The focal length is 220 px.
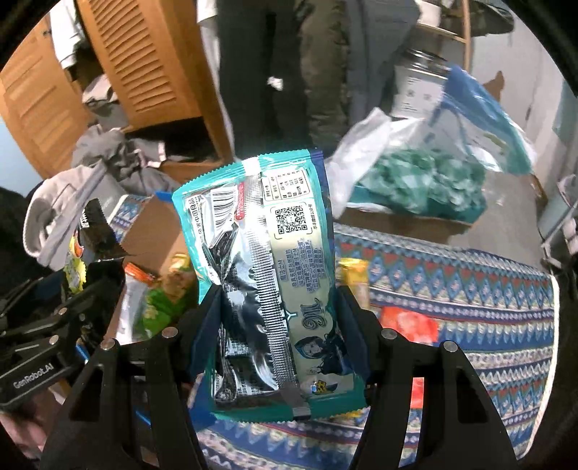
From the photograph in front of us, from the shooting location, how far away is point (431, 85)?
39.9cm

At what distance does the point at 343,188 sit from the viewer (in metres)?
0.437

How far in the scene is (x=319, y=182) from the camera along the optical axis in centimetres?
12.0

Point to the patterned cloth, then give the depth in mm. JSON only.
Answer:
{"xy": [452, 289], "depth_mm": 270}

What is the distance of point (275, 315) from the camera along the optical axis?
0.321 feet

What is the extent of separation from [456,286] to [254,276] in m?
0.344

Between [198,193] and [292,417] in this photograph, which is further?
[198,193]

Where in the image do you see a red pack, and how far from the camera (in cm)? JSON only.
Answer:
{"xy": [408, 322], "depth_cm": 24.1}

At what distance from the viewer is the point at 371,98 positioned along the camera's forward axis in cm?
36.8

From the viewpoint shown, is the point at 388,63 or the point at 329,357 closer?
the point at 329,357

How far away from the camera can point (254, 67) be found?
386 millimetres

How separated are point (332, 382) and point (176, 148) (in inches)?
42.91

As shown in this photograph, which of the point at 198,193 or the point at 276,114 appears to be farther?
the point at 276,114

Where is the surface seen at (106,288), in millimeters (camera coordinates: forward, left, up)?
(112, 116, -36)

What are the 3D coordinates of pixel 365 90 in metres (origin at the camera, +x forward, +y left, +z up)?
(0.359, -0.174, 0.290)

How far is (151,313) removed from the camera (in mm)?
251

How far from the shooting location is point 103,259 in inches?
4.23

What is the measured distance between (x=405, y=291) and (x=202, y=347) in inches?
12.35

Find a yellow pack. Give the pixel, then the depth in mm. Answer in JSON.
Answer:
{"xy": [356, 278], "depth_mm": 287}

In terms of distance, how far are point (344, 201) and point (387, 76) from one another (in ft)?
0.982
